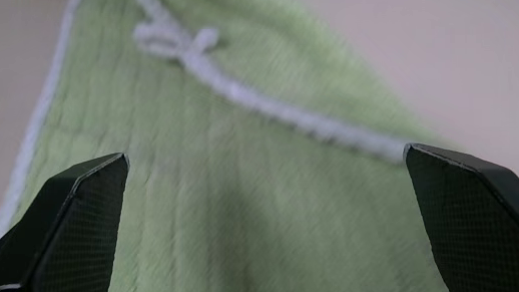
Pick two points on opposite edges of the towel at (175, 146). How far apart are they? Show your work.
Real size ≈ 18.1 cm
Edges: (19, 155), (430, 133)
Size in the image = sqrt((430 - 19)^2 + (155 - 133)^2) = 412 px
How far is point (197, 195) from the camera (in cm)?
15.7
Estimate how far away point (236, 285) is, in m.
0.14
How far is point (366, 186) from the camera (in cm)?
15.2
